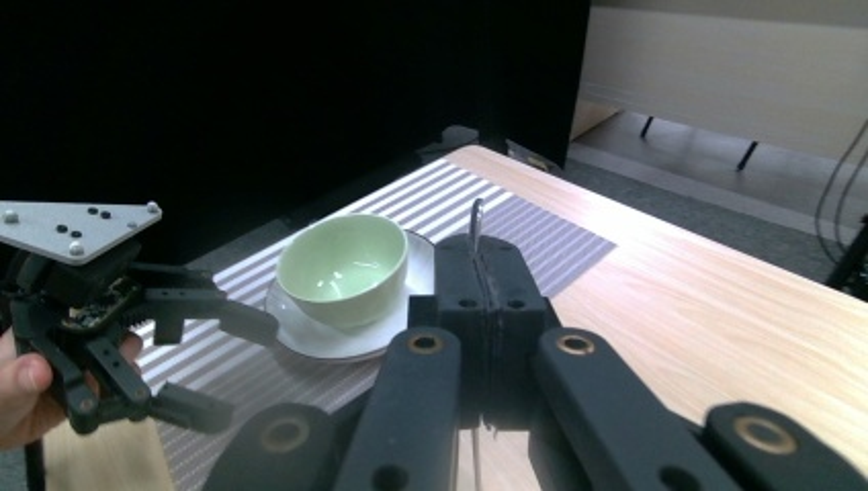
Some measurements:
true width of the bowl: 0.12 meters.
the striped placemat camera range: 0.40 meters.
distance between the bowl at column 342, row 260 and the striped placemat at column 254, row 375: 0.14 meters.
